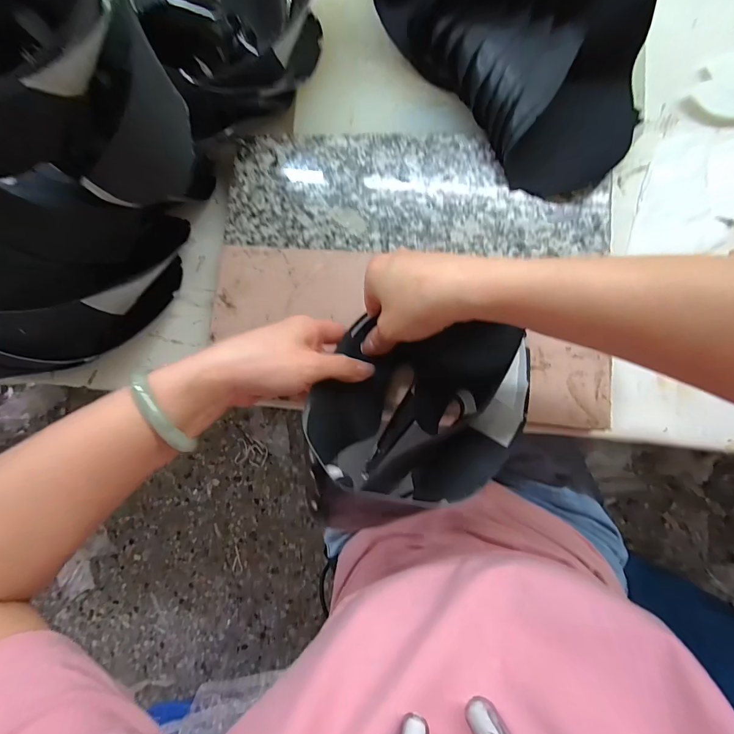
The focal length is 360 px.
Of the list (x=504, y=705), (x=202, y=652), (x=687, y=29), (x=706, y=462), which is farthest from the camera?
(x=202, y=652)

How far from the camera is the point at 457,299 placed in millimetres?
220

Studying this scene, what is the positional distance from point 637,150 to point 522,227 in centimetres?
14.8

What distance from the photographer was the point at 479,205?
1.131 feet

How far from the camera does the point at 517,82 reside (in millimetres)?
304

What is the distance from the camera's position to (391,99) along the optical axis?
364 millimetres

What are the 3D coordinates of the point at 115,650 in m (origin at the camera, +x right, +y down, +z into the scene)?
(-0.759, 0.850, 1.121)

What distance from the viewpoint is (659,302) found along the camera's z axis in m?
0.175

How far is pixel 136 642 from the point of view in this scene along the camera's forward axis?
111.6 cm

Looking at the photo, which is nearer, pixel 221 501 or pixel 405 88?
pixel 405 88

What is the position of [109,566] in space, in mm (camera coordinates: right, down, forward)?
(-796, 609, 1139)

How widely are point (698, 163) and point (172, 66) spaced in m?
0.549

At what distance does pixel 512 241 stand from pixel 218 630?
130.2 cm

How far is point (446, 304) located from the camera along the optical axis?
0.225 m

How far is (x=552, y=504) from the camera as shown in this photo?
1.323ft

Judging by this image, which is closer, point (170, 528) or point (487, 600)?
point (487, 600)

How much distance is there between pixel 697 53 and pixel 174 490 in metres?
1.400

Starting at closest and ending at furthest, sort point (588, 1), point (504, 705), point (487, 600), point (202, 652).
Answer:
point (504, 705), point (487, 600), point (588, 1), point (202, 652)

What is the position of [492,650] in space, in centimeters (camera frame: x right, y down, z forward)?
(7.2, 16.1, 21.1)

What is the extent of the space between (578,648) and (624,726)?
3.3 cm

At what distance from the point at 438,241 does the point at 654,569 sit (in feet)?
3.818

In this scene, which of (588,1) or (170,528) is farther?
(170,528)

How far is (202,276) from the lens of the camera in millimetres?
403
